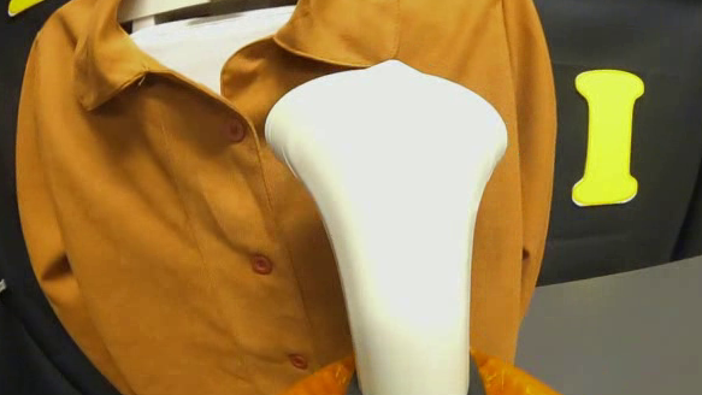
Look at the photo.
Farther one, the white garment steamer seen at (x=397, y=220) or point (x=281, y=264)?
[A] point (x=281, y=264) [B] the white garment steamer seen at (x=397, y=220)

A

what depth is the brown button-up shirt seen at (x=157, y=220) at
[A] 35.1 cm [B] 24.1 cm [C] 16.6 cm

B

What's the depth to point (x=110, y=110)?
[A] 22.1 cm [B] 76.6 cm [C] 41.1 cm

A

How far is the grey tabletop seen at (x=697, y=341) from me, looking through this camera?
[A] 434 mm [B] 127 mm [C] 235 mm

C

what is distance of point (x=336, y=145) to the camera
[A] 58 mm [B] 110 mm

B

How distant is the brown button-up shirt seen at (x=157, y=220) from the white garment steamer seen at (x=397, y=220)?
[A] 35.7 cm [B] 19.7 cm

B

